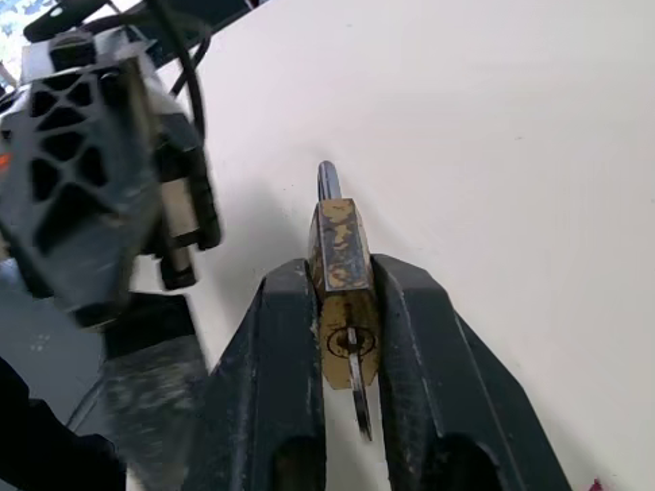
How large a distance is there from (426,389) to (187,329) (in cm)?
8.6

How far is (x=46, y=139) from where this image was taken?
0.101 metres

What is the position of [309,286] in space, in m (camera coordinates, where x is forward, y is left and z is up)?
(0.083, 0.003, -0.006)

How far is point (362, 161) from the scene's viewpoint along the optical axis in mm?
326

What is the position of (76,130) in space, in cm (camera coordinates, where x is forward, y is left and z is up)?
(9.9, 4.9, 2.3)

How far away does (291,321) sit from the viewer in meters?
0.072

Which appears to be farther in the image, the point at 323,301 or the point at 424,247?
the point at 424,247

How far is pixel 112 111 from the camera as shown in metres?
0.109

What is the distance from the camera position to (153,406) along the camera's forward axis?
0.379ft

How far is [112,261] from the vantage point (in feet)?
0.276

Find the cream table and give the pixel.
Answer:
[561, 119]

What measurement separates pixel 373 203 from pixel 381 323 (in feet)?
0.688

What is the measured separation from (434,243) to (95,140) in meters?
0.181

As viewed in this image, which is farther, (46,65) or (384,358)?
(46,65)

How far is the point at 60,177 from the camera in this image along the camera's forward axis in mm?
93

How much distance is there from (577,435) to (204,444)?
0.481 ft

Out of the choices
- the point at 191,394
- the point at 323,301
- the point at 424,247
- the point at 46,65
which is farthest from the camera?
the point at 424,247

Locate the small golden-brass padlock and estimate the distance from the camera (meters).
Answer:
(339,277), 0.087 meters

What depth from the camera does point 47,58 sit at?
0.510ft
